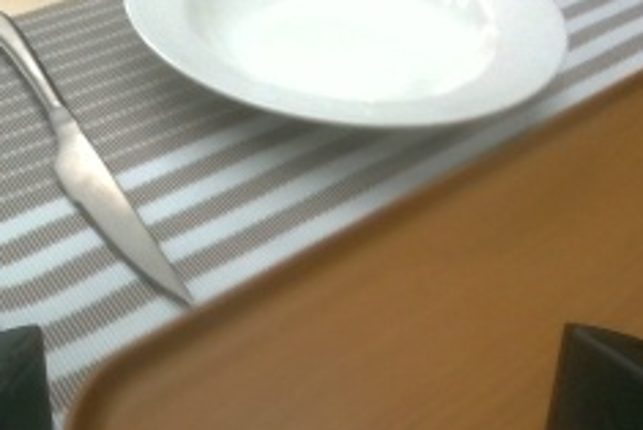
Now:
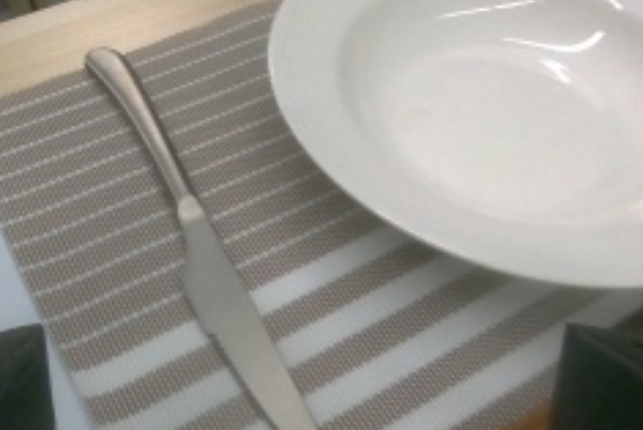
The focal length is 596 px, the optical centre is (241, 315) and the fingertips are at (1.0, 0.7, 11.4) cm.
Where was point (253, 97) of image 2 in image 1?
[121, 43]
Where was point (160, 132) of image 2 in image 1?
[38, 68]
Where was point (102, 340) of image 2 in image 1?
out of view
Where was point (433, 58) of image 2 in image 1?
[271, 3]
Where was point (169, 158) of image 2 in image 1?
[45, 83]
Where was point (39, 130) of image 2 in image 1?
out of view
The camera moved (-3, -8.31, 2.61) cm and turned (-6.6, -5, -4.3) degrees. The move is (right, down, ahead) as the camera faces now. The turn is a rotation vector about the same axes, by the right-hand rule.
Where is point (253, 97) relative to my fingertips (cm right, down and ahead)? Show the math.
In image 1: (121, 43)
Lens distortion: small
With the camera's turn undone = (121, 43) rotated by (6.6, 5, 4.3) degrees = (193, -48)
Parallax in y = -48 - 97 = -145 px
Pixels from centre = -48 - 315 = -363 px
Depth = (focal length * move down - pixels from centre * move ahead) / parallax = (596 * (-8.31) - (-363) * 2.61) / (-145) = (-4952.76 - (-947.43)) / (-145) = -4005.33 / (-145) = 27.6 cm
Right of the camera = (x - centre x) * depth / focal length = (253 - 241) * 27.6 / 596 = 0.6 cm
Down from the camera = (y - centre y) * depth / focal length = (97 - 315) * 27.6 / 596 = -10.1 cm
From the fingertips = (right, down, depth) - fingertips = (0.6, -10.1, 27.6) - (1.0, 0.7, 11.4) = (-0.4, -10.8, 16.2) cm
Between the fingers? no
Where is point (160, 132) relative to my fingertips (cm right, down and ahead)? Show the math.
In image 1: (38, 68)
Lens distortion: small
With the camera's turn undone = (38, 68) rotated by (6.6, 5, 4.3) degrees = (107, -23)
Parallax in y = -23 - 132 = -155 px
Pixels from centre = -23 - 315 = -338 px
Depth = (focal length * move down - pixels from centre * move ahead) / parallax = (596 * (-8.31) - (-338) * 2.61) / (-155) = (-4952.76 - (-882.18)) / (-155) = -4070.58 / (-155) = 26.3 cm
Right of the camera = (x - centre x) * depth / focal length = (160 - 241) * 26.3 / 596 = -3.6 cm
Down from the camera = (y - centre y) * depth / focal length = (132 - 315) * 26.3 / 596 = -8.1 cm
From the fingertips = (right, down, depth) - fingertips = (-3.6, -8.1, 26.3) - (1.0, 0.7, 11.4) = (-4.6, -8.8, 14.9) cm
Between the fingers? no
